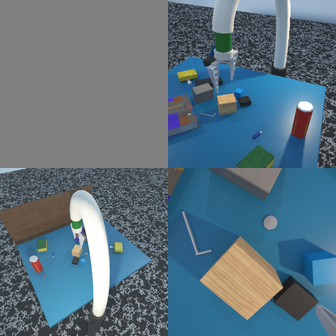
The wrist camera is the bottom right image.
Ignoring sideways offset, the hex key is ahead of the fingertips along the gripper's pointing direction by 10.9 cm.
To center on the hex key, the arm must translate left.
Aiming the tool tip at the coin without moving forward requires 3.2 cm right and 5.2 cm up.
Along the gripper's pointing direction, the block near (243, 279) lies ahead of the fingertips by 5.5 cm.
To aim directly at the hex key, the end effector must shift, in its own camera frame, up.
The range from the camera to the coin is 18.3 cm.
